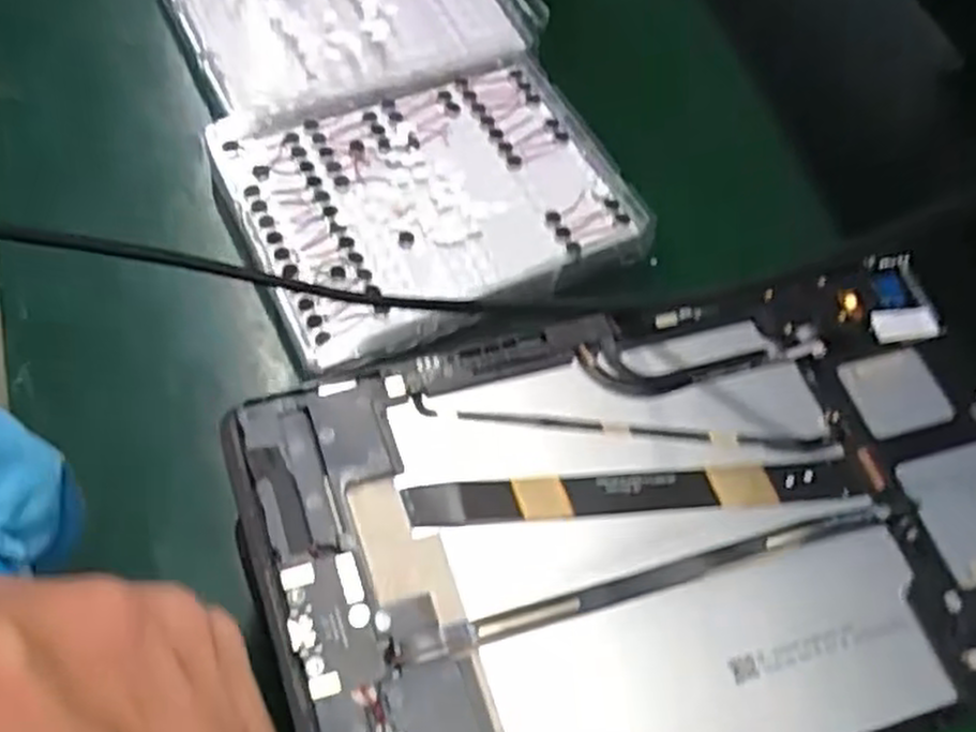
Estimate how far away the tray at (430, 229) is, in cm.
48.1
